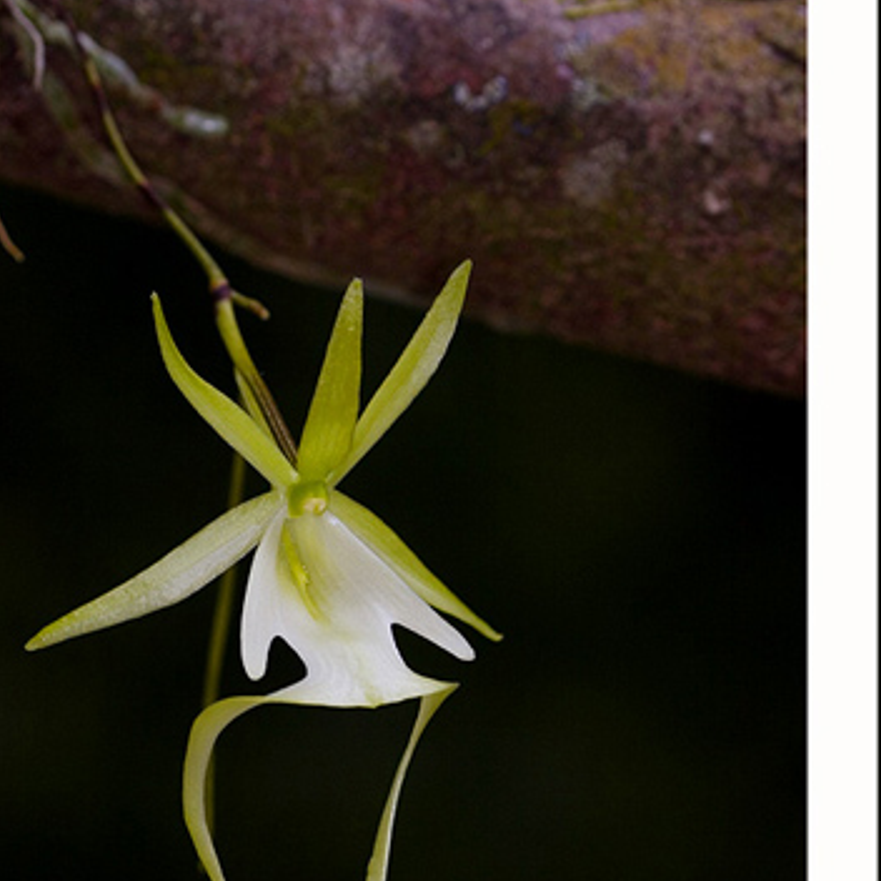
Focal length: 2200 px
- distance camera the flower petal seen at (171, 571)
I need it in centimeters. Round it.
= 18
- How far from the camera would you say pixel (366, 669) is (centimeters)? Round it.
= 18
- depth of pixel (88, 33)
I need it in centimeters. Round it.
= 23
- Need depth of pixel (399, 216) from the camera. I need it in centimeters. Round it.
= 24
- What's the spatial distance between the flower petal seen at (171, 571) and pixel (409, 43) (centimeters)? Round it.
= 8
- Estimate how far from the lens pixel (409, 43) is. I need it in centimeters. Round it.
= 23
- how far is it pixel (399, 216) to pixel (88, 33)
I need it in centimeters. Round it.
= 4
